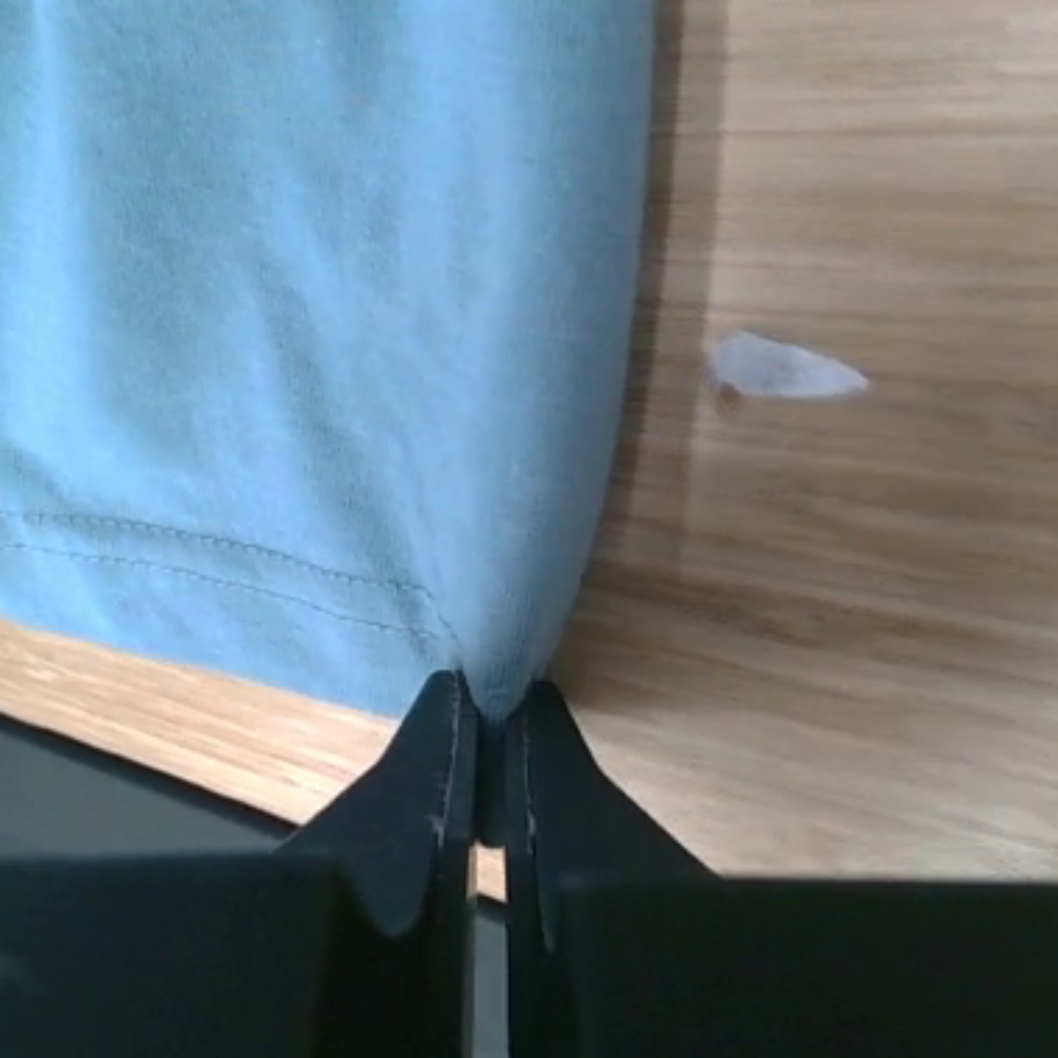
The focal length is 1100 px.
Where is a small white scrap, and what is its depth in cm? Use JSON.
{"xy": [757, 367], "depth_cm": 11.5}
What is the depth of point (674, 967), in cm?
3.3
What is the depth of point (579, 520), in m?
0.130
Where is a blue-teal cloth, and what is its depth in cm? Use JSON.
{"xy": [143, 274], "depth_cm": 14.3}
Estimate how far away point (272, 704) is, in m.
0.188
